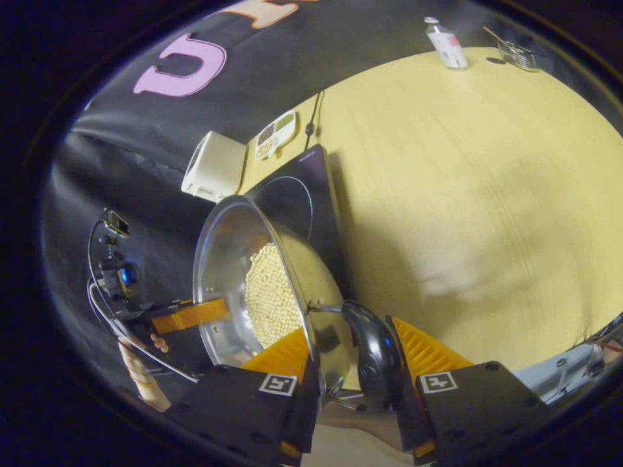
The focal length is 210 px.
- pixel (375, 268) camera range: 27.0 cm
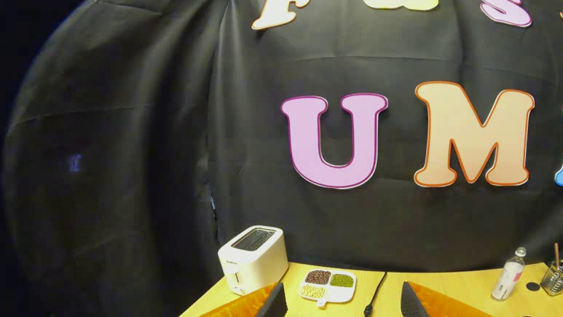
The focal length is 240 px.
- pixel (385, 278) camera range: 51.5 cm
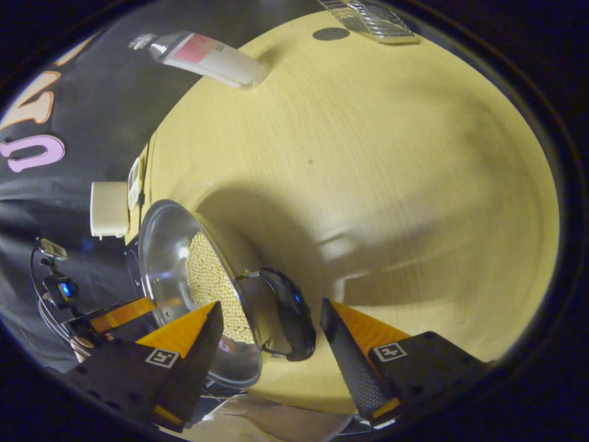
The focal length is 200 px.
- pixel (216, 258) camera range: 23.7 cm
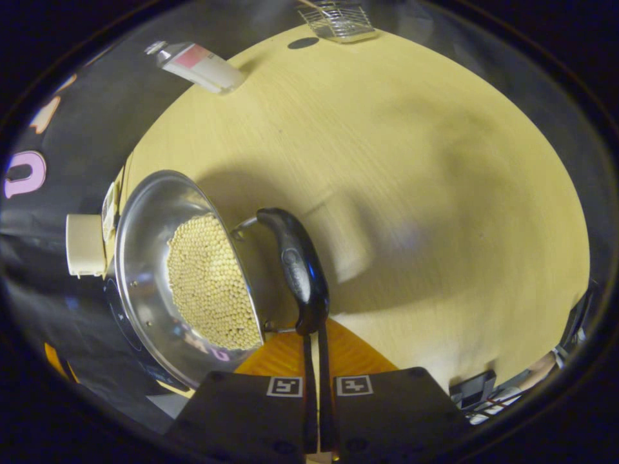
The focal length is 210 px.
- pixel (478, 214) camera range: 12.3 cm
